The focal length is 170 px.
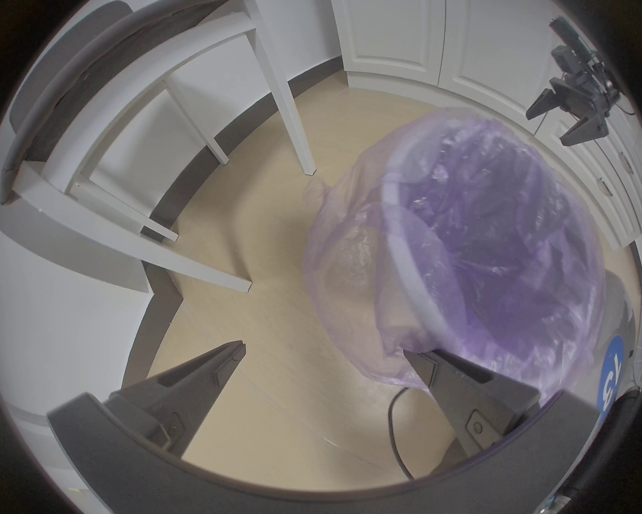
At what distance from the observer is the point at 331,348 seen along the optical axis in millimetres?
292

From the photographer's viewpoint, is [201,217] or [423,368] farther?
[201,217]

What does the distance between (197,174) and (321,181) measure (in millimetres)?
460

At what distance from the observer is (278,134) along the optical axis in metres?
0.54

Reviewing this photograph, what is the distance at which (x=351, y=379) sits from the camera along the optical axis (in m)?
0.27

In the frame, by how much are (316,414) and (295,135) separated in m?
0.56

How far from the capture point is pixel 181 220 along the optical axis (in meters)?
0.50

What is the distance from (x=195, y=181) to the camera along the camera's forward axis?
505 millimetres

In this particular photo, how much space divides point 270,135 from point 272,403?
80.4 centimetres

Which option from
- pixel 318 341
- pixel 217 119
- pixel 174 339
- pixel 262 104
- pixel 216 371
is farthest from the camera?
pixel 262 104

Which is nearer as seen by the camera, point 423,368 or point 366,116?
point 423,368

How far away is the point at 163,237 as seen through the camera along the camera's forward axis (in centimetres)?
49.2

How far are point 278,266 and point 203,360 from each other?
0.31 meters

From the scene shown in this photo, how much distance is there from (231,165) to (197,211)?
7.93 inches

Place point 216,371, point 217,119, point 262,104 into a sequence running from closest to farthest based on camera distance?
point 216,371
point 217,119
point 262,104

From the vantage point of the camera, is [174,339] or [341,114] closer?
[174,339]

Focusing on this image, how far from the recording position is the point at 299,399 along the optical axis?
0.27 metres

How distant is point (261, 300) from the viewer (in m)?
0.35

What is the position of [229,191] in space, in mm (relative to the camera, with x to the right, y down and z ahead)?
(-287, -210, 486)

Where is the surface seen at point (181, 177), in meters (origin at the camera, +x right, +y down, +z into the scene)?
(-0.475, -0.274, 0.455)

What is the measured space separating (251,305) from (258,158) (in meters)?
0.46

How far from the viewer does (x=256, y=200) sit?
44.5 centimetres

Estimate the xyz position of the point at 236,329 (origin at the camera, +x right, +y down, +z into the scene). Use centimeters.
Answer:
(-18.4, 15.6, 33.9)
